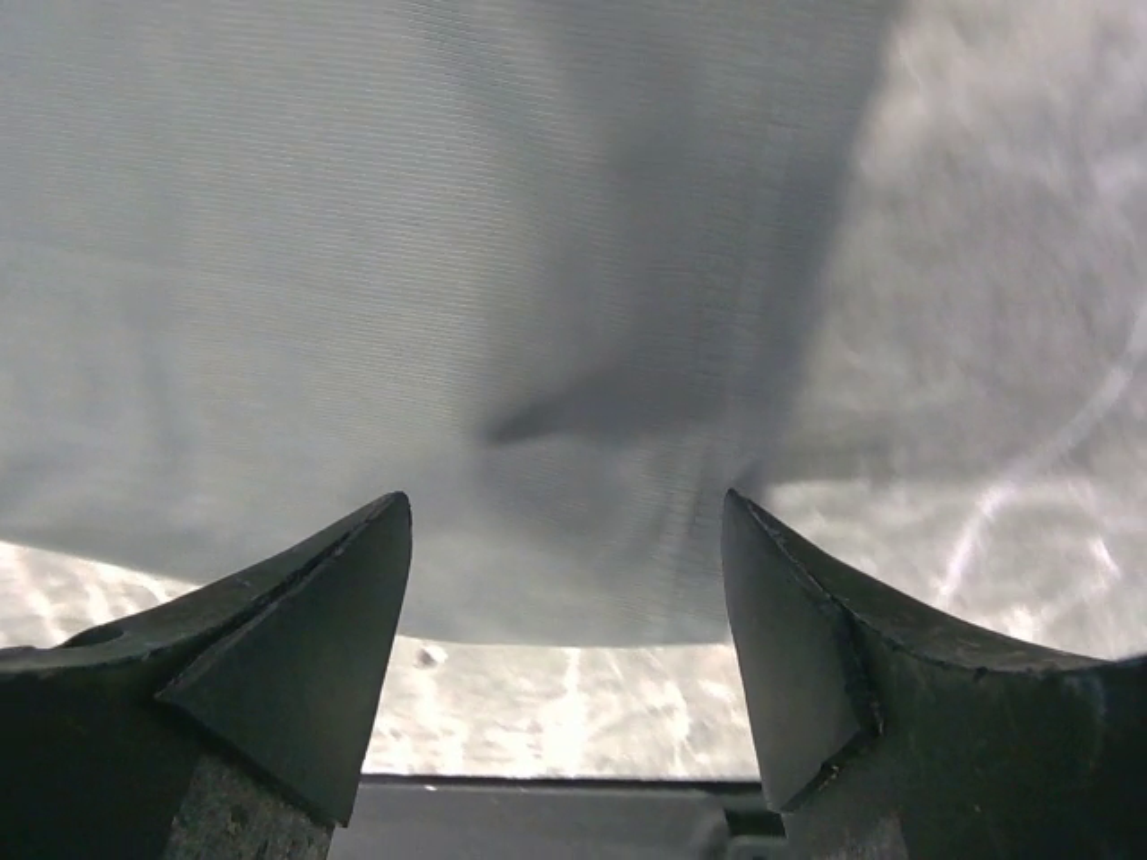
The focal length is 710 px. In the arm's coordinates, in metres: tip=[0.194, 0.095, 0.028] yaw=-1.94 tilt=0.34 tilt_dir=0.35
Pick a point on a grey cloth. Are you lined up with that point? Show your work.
Grey cloth: pixel (448, 269)
Spot straight below the gripper: (586, 456)
Offset right in the image ≈ -0.028 m
Offset up in the image ≈ 0.044 m
Image right, in the arm's axes = (cos(yaw), sin(yaw)) = (cos(-1.94), sin(-1.94)) = (-0.361, -0.933)
Image up, in the arm's axes = (-sin(yaw), cos(yaw)) = (0.933, -0.361)
Move = offset right × image right + offset up × image up = -0.028 × (-0.361, -0.933) + 0.044 × (0.933, -0.361) = (0.051, 0.010) m
New position = tip + move = (0.194, 0.095) + (0.051, 0.010) = (0.245, 0.105) m
Distance to move = √(0.051² + 0.010²) = 0.052 m
Lined up (within 0.02 m)? 0.052 ≥ 0.02, so no
